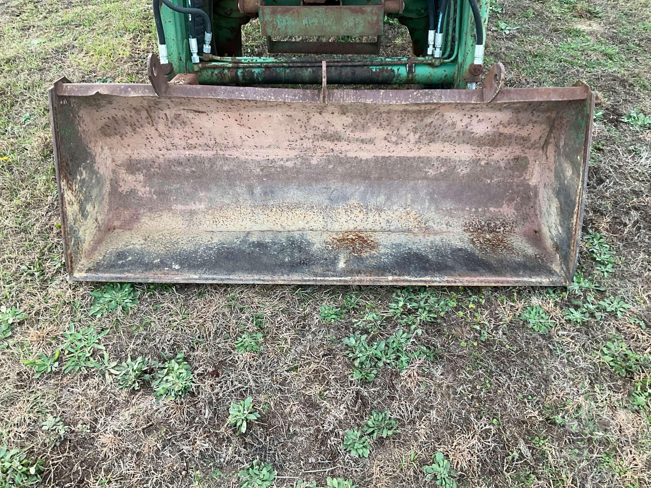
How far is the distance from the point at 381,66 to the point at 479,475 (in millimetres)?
1956

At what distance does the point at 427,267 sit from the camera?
2.01 metres

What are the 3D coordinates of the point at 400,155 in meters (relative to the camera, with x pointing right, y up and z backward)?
(0.37, 0.44, -2.22)

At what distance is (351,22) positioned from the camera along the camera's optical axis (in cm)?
210

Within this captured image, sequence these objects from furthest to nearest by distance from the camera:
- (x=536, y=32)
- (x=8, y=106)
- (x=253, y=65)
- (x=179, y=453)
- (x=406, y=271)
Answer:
(x=536, y=32)
(x=8, y=106)
(x=253, y=65)
(x=406, y=271)
(x=179, y=453)

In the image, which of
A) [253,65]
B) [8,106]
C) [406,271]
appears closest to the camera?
[406,271]

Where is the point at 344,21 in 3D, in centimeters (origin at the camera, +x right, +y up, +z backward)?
(9, 104, -210)

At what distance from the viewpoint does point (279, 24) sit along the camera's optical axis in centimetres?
213

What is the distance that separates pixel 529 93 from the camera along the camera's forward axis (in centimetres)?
186

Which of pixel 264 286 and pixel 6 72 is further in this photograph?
pixel 6 72

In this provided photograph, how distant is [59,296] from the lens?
6.97 ft

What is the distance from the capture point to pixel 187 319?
2.04m

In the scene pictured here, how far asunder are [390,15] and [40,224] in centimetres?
234

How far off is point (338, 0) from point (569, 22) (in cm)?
333

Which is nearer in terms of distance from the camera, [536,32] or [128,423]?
[128,423]

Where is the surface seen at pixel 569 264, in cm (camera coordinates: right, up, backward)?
(107, -9, -196)

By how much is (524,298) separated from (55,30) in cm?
464

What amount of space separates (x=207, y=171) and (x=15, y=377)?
121 centimetres

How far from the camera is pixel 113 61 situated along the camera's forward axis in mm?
3754

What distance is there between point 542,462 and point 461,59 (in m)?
1.87

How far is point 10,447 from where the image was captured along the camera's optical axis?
1646 millimetres

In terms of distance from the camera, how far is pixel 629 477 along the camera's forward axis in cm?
159

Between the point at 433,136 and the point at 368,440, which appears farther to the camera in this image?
the point at 433,136
